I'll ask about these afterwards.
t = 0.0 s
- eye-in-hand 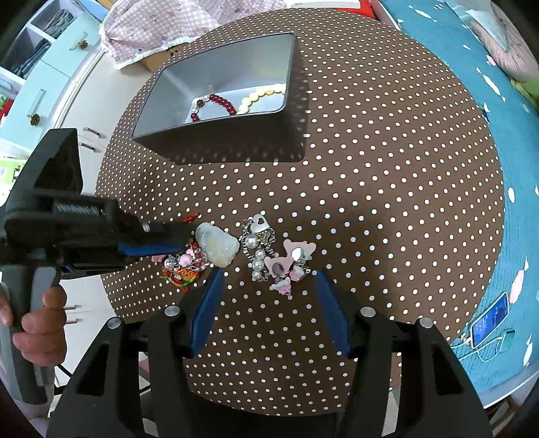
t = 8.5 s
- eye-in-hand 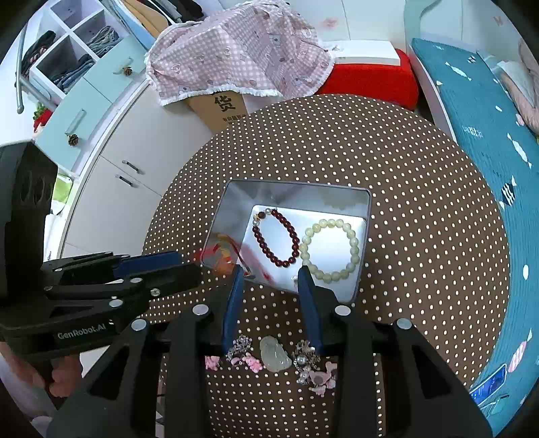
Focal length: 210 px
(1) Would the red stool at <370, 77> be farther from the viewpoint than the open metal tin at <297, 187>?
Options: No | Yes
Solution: Yes
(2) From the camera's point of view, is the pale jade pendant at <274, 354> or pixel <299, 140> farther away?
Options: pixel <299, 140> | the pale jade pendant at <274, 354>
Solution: pixel <299, 140>
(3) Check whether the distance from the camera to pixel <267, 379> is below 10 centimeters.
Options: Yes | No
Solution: No
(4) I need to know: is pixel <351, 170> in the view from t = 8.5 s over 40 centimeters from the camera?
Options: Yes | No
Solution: No
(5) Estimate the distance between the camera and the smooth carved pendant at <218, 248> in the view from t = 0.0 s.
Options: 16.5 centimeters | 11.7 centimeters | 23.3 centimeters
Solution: 16.5 centimeters
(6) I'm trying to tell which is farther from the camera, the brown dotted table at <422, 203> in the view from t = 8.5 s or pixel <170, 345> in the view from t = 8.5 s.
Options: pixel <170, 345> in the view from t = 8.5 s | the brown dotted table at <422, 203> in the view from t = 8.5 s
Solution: the brown dotted table at <422, 203> in the view from t = 8.5 s
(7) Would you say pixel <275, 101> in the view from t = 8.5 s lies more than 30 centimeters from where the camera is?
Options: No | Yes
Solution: Yes
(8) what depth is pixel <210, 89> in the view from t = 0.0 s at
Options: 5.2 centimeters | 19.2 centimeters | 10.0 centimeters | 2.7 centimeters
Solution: 19.2 centimeters
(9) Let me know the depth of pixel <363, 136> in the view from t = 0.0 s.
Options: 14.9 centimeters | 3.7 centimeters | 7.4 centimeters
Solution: 14.9 centimeters
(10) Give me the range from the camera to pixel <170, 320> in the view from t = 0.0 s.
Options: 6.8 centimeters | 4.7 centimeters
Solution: 6.8 centimeters
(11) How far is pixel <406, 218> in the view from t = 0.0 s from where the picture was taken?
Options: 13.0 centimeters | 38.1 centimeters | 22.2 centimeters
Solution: 13.0 centimeters
